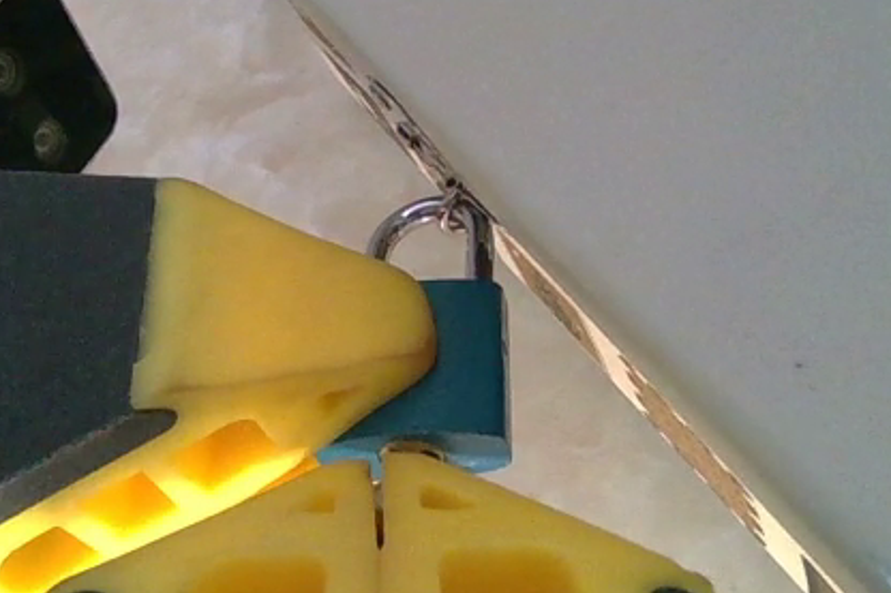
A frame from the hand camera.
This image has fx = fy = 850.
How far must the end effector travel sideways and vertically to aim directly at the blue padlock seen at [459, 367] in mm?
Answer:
11 to the right; 6 up
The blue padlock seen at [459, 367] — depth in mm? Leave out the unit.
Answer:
105
